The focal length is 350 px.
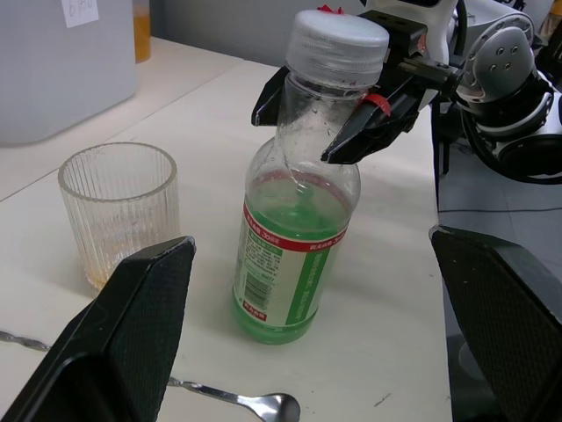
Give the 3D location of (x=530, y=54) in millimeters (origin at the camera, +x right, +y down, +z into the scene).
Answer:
(191, -117, 261)

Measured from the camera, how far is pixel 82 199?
0.20 metres

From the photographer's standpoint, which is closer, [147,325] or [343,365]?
[147,325]

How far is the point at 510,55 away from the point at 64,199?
0.32 metres

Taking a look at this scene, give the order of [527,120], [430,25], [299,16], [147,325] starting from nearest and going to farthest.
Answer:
[147,325], [299,16], [430,25], [527,120]

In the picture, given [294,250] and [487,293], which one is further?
[294,250]

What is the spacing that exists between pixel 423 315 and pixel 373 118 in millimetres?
193

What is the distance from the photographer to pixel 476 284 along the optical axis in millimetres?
78

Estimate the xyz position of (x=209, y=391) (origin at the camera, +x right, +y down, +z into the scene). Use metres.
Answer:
(-0.044, 0.113, 0.210)

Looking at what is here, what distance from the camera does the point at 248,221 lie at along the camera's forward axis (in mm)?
199

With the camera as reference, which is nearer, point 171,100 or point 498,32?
point 498,32

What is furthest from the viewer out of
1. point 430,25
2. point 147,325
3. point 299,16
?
point 430,25

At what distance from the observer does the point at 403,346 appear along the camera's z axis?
0.25 meters

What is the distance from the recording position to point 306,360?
234mm

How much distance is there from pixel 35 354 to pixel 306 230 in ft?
0.62

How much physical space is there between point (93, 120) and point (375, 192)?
14.76 inches

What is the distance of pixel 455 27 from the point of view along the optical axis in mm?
213

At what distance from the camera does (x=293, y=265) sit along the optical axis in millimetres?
197

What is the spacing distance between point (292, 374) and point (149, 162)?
176 millimetres

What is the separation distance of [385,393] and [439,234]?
0.565ft

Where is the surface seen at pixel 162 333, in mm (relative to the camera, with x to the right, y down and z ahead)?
(-26, 27, 74)

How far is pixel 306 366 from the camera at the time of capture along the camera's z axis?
0.758ft

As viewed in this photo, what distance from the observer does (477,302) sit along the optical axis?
0.256ft
